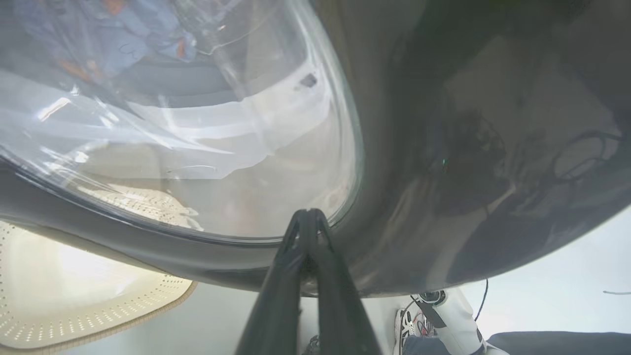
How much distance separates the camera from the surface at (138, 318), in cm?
It's about 41.0 cm away.
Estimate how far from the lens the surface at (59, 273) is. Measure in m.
It's 0.381 m away.
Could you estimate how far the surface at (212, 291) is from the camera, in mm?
541 mm or so.
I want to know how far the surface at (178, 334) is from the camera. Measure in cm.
About 46.9 cm from the camera.
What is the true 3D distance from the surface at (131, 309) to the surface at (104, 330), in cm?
I get 4.8 cm.
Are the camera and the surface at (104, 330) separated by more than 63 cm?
No
